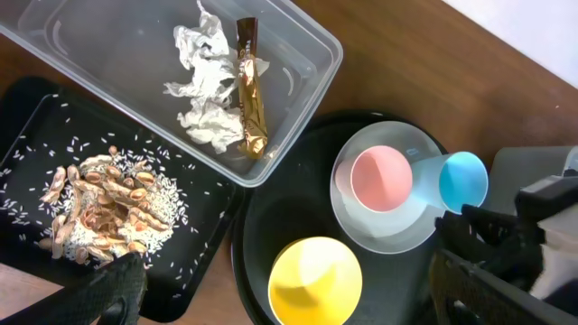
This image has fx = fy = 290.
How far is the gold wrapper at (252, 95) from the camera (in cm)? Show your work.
Real size ≈ 16.3 cm
Edge pixels: (251, 17), (253, 158)
Size in the image = √((253 − 251)² + (158 − 17)²) = 141 px
Distance from the camera = focal length × real size / size in the image = 290 × 16.3 / 141 = 33.5 cm
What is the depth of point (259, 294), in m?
0.386
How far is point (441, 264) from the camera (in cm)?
8.9
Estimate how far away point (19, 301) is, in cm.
32.1
